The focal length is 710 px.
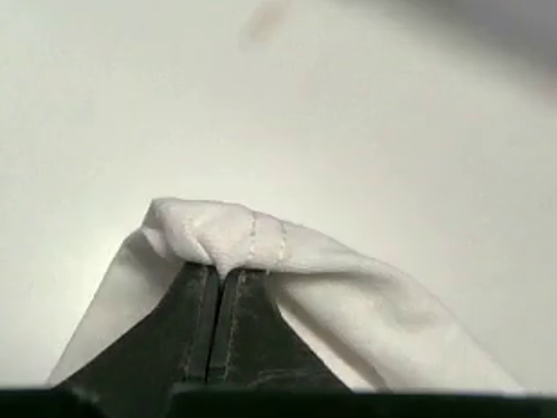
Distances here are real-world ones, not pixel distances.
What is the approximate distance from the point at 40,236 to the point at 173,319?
40.1cm

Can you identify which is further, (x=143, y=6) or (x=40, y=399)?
(x=143, y=6)

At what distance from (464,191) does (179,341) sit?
19.43 inches

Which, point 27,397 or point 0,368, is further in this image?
point 0,368

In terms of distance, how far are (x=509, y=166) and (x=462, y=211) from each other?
0.061 m

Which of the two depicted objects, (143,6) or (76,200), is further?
(143,6)

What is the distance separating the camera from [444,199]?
55.6 cm

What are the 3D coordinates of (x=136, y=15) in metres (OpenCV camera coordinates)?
(-0.110, -0.150, 0.539)

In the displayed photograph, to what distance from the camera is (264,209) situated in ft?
1.704

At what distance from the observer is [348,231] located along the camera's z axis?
53.0 centimetres

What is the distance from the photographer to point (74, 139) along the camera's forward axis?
0.502 metres

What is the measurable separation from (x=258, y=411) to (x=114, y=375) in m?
0.053

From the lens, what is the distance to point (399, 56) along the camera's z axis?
0.583 metres

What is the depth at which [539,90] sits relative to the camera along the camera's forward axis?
23.93 inches

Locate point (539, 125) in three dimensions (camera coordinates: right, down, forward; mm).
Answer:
(218, -70, 596)

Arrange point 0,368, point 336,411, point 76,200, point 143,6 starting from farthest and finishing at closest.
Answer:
point 143,6, point 76,200, point 0,368, point 336,411

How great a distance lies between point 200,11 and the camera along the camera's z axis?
0.552m

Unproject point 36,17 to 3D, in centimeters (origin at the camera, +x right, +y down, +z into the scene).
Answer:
(-18.1, -14.4, 52.0)

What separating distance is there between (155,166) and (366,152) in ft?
0.535

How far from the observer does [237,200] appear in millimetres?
518

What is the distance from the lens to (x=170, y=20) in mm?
544

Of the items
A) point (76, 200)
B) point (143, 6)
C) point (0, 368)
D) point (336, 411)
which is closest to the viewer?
point (336, 411)

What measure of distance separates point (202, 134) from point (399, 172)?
155mm
